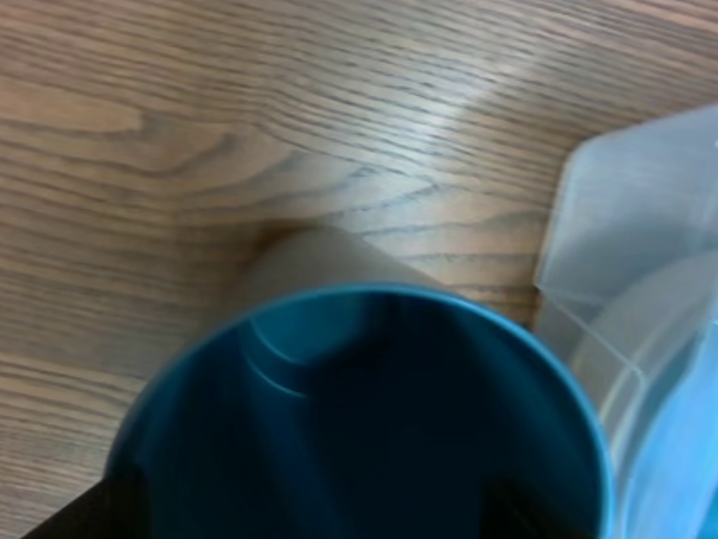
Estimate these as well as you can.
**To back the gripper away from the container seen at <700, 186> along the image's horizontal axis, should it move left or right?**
Left

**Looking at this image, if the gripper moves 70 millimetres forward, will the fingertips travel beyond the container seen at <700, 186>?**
No

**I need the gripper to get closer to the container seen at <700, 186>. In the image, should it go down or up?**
Up

